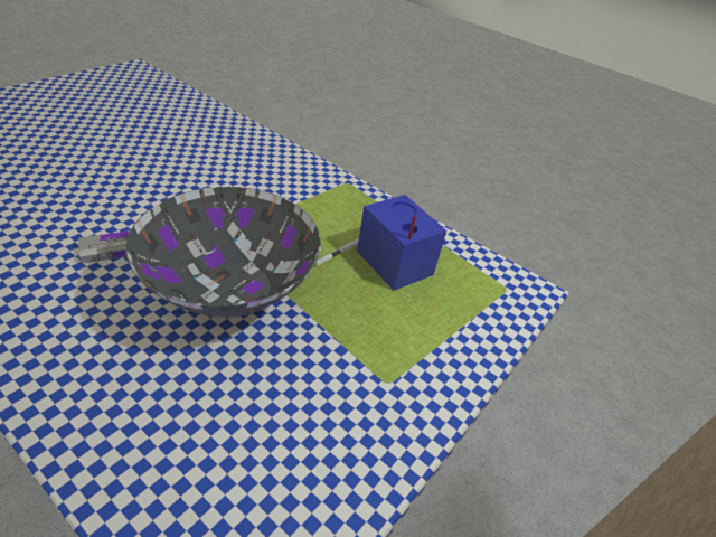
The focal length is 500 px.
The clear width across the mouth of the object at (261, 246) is 212mm.
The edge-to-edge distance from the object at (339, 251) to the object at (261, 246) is 51mm.
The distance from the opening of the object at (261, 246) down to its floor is 79mm.
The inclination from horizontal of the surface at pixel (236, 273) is 0 deg.
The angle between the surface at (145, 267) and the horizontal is 56 deg.
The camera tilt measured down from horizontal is 41 deg.
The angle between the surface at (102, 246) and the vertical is 89 deg.
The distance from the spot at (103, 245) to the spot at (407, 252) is 392mm.
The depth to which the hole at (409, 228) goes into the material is 11mm.
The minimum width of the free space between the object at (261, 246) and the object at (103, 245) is 67mm.
